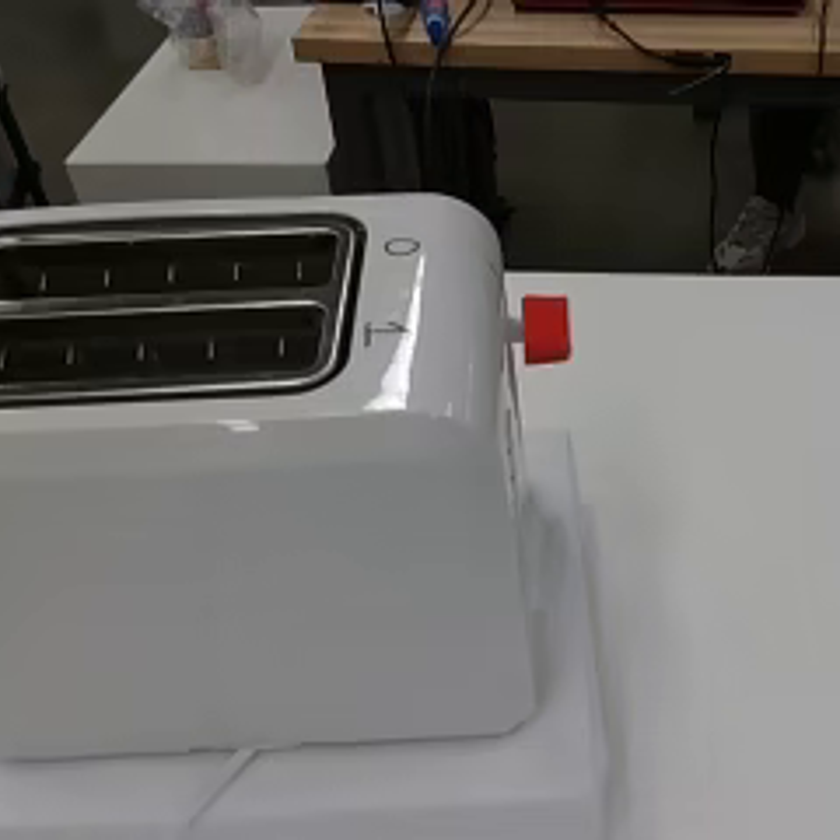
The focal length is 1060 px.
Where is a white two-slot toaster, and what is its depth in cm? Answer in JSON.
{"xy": [243, 428], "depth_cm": 33.5}
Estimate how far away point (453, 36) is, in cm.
126.2
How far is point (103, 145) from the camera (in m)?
1.515
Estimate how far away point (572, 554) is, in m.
0.505
